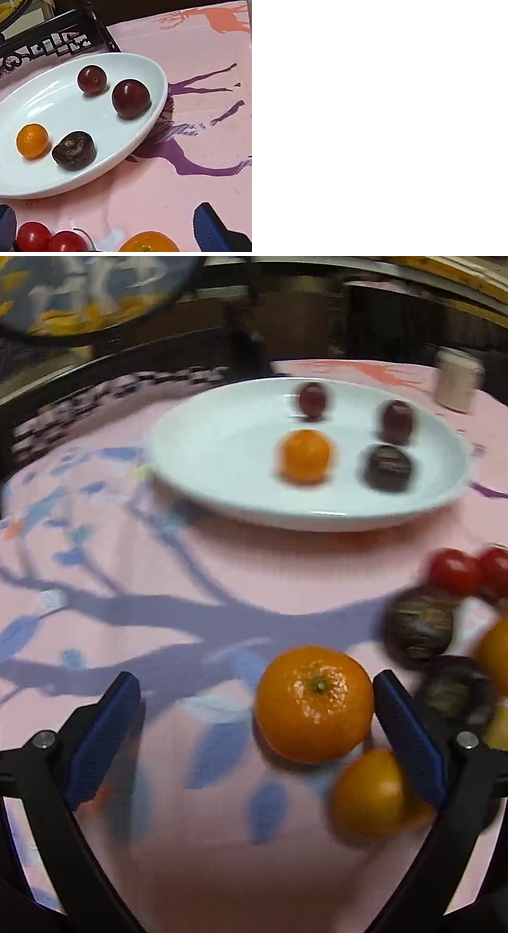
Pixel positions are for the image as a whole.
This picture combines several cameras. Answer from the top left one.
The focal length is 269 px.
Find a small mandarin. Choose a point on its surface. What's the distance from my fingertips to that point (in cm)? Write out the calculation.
Where the fingertips would meet: pixel (108, 210), depth ~ 12.9 cm
Small mandarin: pixel (32, 140), depth ~ 27.8 cm
Ahead = object depth - fingertip depth = 27.8 - 12.9 = 14.9 cm
Right of the fingertips ~ -7.9 cm
Down from the fingertips ~ -3.2 cm
Straight-line distance = sqrt(ahead**2 + right**2 + down**2) = sqrt(14.9**2 + (-7.9)**2 + (-3.2)**2) = 17.2 cm
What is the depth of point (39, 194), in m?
0.21
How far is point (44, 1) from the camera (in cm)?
109.7
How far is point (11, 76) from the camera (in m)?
0.52
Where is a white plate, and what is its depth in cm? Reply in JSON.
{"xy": [40, 100], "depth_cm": 39.3}
